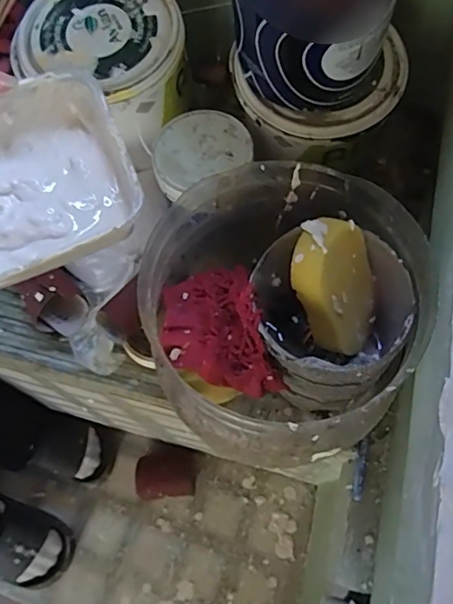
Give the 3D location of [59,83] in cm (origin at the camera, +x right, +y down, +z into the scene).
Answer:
(-10.1, -13.3, 31.2)

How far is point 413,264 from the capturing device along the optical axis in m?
0.436

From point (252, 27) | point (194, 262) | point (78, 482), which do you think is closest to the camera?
point (252, 27)

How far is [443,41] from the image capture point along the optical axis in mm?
567

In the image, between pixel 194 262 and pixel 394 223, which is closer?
pixel 394 223

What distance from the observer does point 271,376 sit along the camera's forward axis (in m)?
0.465

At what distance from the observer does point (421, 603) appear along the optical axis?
31.6 centimetres

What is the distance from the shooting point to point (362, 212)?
1.551 feet

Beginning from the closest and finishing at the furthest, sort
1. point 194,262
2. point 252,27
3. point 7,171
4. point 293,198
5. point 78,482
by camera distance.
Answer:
point 7,171, point 252,27, point 293,198, point 194,262, point 78,482

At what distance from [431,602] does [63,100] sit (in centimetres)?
36.4

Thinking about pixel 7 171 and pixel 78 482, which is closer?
pixel 7 171

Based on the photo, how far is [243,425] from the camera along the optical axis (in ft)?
1.352

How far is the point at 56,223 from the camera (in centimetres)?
31.2

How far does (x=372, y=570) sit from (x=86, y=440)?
0.649 meters

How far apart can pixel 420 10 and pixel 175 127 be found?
1.031 ft

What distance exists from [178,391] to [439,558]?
0.230 metres

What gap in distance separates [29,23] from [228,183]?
0.973 feet

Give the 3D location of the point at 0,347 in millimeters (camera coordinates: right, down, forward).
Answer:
(-262, 50, 640)

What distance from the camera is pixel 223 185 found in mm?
477

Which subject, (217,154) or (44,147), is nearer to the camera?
(44,147)

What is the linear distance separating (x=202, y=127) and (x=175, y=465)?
28.06 inches

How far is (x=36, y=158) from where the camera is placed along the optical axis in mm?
336

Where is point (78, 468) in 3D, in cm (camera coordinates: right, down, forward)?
(-27.7, 30.7, 105.4)
